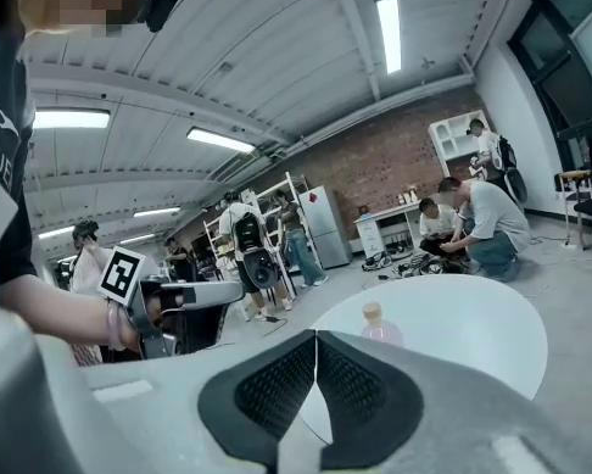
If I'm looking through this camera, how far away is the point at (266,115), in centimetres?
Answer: The depth is 276.0 centimetres.
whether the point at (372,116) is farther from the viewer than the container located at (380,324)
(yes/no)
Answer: Yes.
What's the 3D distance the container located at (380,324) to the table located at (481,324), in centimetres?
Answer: Around 18.9 centimetres.
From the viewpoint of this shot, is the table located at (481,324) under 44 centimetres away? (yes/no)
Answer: Yes.
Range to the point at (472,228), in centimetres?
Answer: That's 122.5 centimetres.
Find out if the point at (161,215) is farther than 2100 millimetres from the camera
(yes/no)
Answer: Yes.
